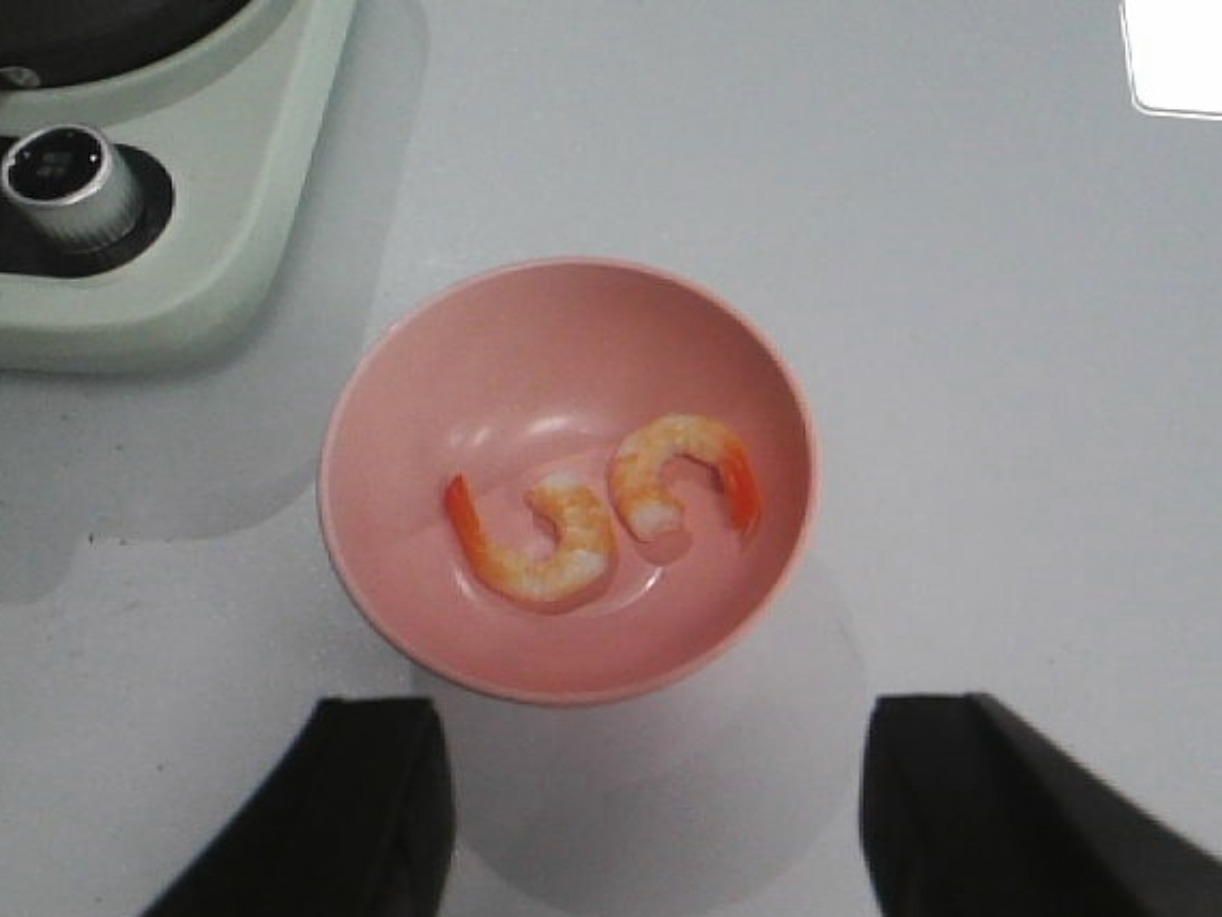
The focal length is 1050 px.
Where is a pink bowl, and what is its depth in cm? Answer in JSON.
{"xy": [531, 366], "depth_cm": 33.0}
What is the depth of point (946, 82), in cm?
42.0
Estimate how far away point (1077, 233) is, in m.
0.39
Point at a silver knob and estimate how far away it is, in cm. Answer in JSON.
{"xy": [63, 172], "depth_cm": 30.1}
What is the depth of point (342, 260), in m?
0.38
